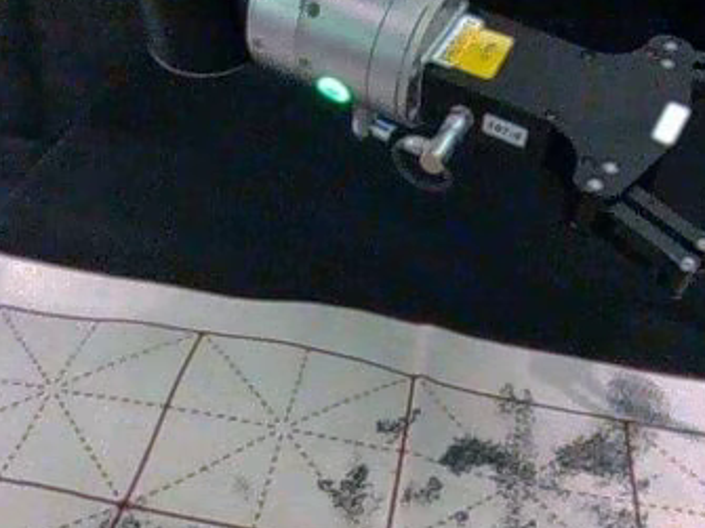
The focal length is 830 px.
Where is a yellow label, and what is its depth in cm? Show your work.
Position in the image: (478, 51)
Edge pixels: (450, 36), (502, 64)
Size in the image = √((502 − 450)² + (64 − 36)²) = 59 px
True size ≈ 2.3 cm
Depth = focal length × true size ÷ size in the image = 830 × 2.3 ÷ 59 = 32.4 cm
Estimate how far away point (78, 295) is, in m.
0.40
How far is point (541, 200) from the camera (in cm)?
52.0
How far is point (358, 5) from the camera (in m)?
0.31
